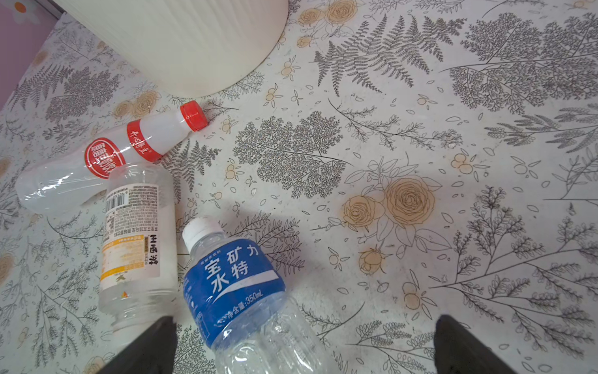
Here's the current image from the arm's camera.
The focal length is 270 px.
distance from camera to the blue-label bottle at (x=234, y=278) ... 181 mm
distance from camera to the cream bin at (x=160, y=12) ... 238 mm
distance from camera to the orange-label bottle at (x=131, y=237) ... 227 mm
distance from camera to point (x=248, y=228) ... 257 mm
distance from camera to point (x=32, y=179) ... 298 mm
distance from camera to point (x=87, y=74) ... 459 mm
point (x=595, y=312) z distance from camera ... 160 mm
